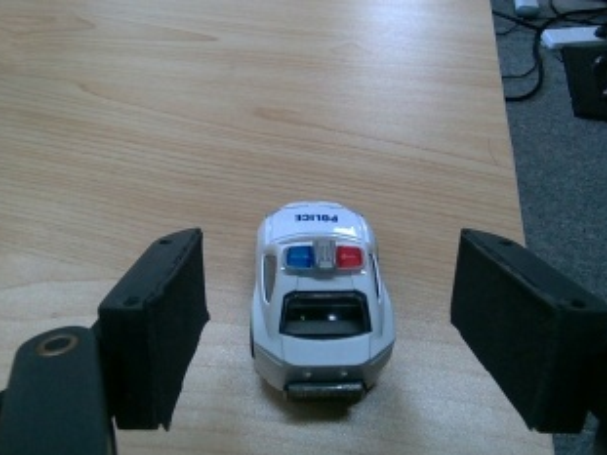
**How wide is the small white toy police car, for grasping purposes (metres)? No need to be exact.**
0.04

**Estimate the distance from the camera to the small white toy police car. Use metres. No need to be exact.**
0.11

